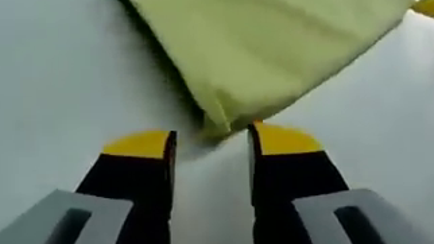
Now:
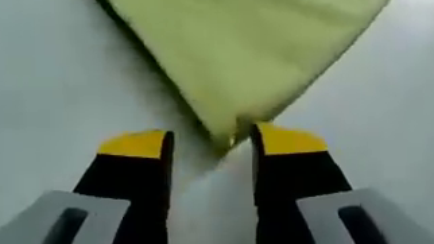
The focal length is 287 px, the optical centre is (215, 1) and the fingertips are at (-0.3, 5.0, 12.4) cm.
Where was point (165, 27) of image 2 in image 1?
[177, 23]
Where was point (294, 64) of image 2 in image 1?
[296, 73]
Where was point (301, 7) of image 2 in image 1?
[308, 21]
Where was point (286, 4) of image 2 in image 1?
[294, 17]
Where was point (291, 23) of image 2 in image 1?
[297, 35]
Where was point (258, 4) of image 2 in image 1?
[267, 13]
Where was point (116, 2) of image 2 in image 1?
out of view
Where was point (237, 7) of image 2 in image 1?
[248, 13]
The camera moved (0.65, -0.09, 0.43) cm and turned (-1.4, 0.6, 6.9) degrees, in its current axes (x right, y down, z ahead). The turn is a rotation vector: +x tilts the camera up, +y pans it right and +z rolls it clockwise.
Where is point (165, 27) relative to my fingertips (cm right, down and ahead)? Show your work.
Same point in image 1: (177, 23)
Lens distortion: too large to triangulate
Depth ≈ 16.4 cm
Right of the camera = (x - centre x) · depth / focal length = (165 - 215) · 16.4 / 287 = -2.9 cm
Down from the camera = (y - centre y) · depth / focal length = (27 - 1) · 16.4 / 287 = 1.5 cm
Offset = (right, down, depth) - fingertips = (-2.9, 1.5, 16.4) - (-0.3, 5.0, 12.4) = (-2.6, -3.5, 4.0) cm
Is that point where the fingertips would close? no
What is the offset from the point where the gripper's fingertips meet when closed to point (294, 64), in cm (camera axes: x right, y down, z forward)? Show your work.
Same point in image 1: (296, 73)
Lens distortion: small
Without the rotation = (296, 73) rotated by (1.4, -0.6, -6.9) degrees = (300, 55)
Parallax in y = 55 - 64 = -9 px, too small to triangulate
Depth ≈ 17.0 cm
Right of the camera ≈ 4.9 cm
Down from the camera ≈ 3.9 cm
Offset = (right, down, depth) - fingertips = (4.9, 3.9, 17.0) - (-0.3, 5.0, 12.4) = (5.2, -1.1, 4.6) cm
Is that point where the fingertips would close? no
